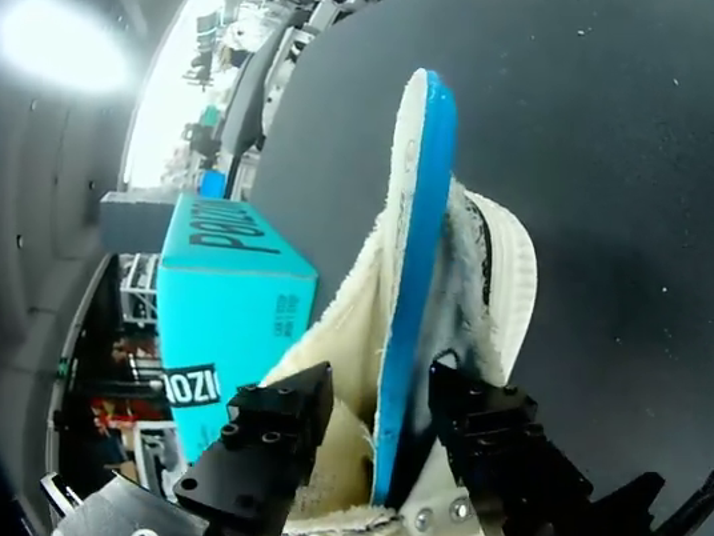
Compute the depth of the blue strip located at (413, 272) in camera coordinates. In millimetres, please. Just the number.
85

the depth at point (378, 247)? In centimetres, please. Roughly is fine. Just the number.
13

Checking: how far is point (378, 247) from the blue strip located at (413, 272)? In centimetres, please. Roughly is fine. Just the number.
5

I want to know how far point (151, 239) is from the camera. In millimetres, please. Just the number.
1377

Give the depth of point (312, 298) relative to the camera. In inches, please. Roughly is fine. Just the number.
11

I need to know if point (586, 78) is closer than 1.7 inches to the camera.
Nope

